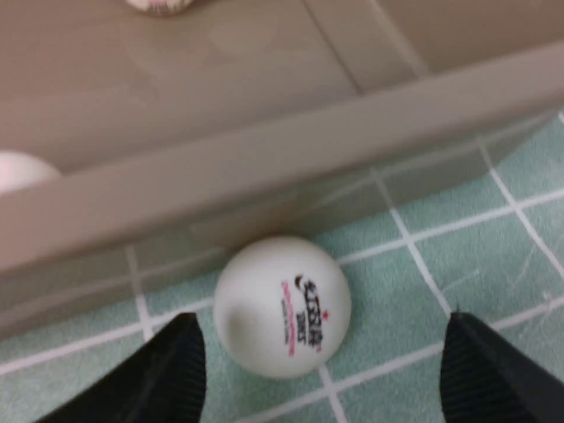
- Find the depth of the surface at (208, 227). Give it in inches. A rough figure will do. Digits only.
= 5
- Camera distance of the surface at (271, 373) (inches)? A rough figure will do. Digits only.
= 6
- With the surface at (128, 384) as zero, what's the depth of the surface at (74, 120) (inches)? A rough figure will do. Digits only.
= 5
